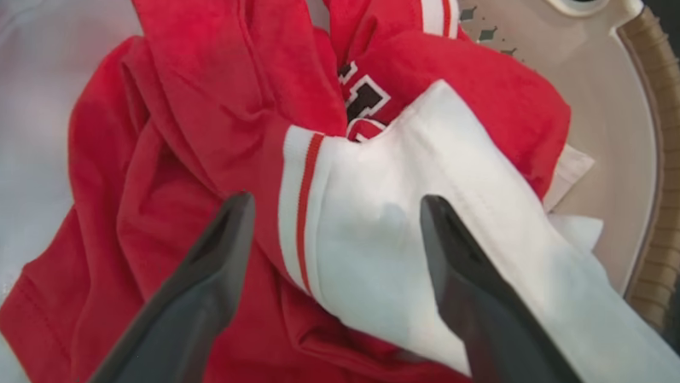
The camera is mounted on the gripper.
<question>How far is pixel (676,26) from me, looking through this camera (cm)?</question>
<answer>24.3cm</answer>
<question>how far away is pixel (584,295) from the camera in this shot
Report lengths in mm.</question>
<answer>118mm</answer>
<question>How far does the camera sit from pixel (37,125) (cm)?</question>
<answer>15.1cm</answer>
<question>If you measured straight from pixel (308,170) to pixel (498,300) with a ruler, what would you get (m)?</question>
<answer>0.068m</answer>
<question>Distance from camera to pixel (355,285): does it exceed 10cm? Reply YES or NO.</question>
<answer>YES</answer>
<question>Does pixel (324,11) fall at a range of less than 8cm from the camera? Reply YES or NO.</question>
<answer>NO</answer>
